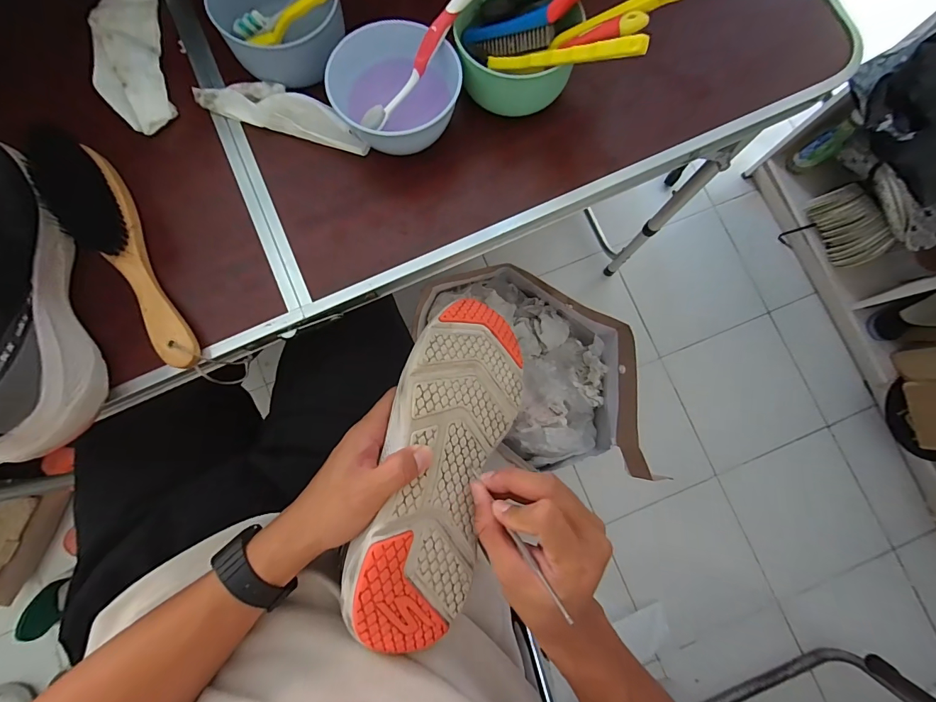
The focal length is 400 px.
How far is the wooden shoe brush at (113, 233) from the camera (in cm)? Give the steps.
Edge pixels: (32, 130), (202, 359)
Actual span across the view ≈ 24.9 cm
Span in pixels = √((202 - 32)² + (359 - 130)²) = 285 px
Distance = focal length · actual span / span in pixels = 400 · 24.9 / 285 = 34.9 cm
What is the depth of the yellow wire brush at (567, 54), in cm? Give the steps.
Edge pixels: (488, 68), (649, 43)
Actual span across the view ≈ 13.1 cm
Span in pixels = √((649 - 488)² + (68 - 43)²) = 163 px
Distance = focal length · actual span / span in pixels = 400 · 13.1 / 163 = 32.1 cm
